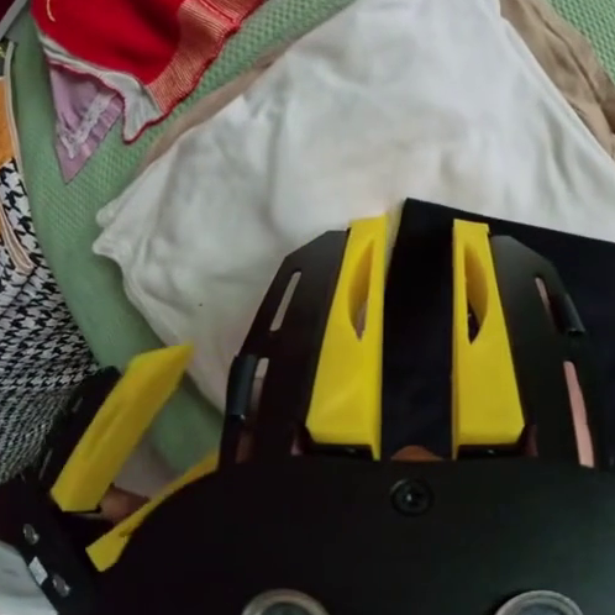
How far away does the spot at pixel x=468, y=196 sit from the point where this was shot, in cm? 15.9
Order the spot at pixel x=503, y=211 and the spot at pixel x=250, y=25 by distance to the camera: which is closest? spot at pixel x=503, y=211
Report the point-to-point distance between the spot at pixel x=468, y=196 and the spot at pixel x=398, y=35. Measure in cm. 9.5
